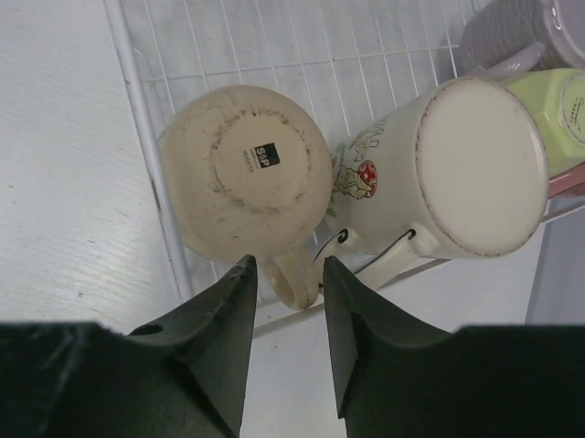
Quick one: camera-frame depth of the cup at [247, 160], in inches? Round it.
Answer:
7
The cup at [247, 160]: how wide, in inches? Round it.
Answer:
3
